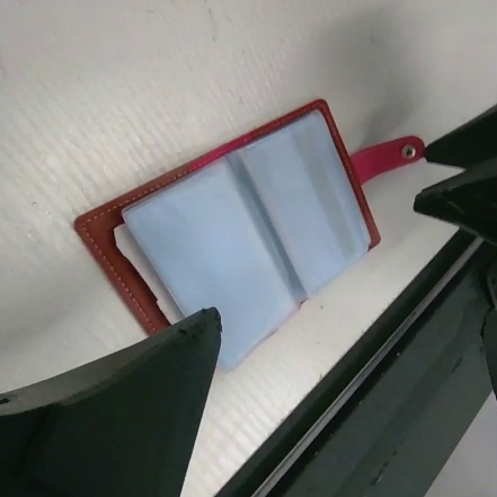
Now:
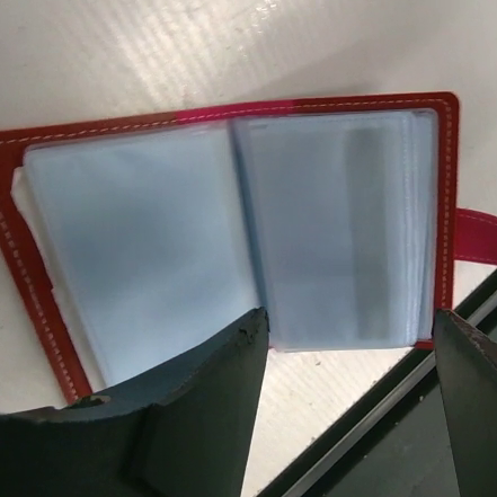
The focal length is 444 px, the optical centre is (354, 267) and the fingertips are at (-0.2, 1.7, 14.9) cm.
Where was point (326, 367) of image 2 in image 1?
[327, 312]
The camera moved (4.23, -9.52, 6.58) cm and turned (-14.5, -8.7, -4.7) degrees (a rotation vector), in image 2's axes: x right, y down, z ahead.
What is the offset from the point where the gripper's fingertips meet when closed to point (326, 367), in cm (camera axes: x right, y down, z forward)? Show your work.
Same point in image 1: (327, 312)
Lens distortion: small
Without the rotation = (327, 312) rotated by (14.5, 8.7, 4.7) degrees = (396, 199)
Parallax in y = 199 - 367 = -168 px
Pixels from centre = 199 - 267 = -68 px
Depth = (focal length * move down - pixels from centre * move ahead) / parallax = (444 * (-9.52) - (-68) * 6.58) / (-168) = (-4226.88 - (-447.44)) / (-168) = -3779.44 / (-168) = 22.5 cm
Right of the camera = (x - centre x) * depth / focal length = (326 - 354) * 22.5 / 444 = -1.4 cm
Down from the camera = (y - centre y) * depth / focal length = (367 - 267) * 22.5 / 444 = 5.1 cm
From the fingertips = (right, down, depth) - fingertips = (-1.4, 5.1, 22.5) - (-0.2, 1.7, 14.9) = (-1.2, 3.4, 7.6) cm
Between the fingers? no
